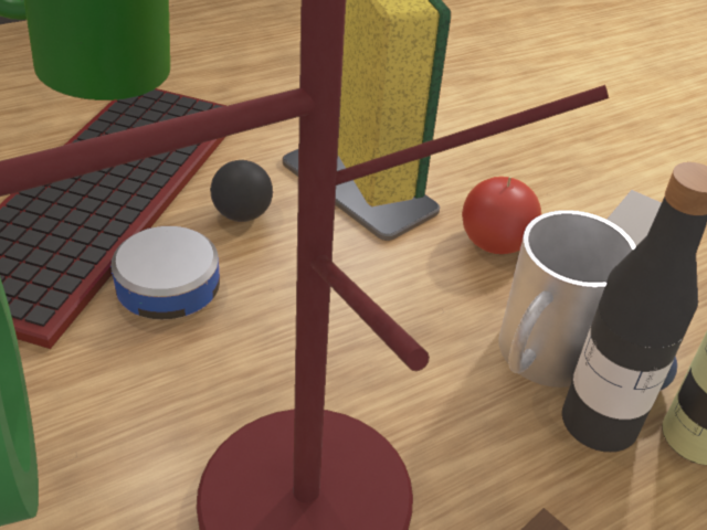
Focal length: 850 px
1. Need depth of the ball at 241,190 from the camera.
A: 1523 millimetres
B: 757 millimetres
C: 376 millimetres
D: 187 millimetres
B
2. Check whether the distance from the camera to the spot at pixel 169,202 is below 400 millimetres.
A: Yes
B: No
B
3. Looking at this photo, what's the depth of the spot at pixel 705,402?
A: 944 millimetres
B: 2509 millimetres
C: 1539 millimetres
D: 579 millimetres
D
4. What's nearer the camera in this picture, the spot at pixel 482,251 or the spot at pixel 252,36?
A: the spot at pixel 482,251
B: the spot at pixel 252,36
A
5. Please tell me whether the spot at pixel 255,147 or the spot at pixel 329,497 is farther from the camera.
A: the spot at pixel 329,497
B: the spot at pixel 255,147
B
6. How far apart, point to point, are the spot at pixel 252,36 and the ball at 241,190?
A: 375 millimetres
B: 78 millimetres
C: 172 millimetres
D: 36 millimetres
A
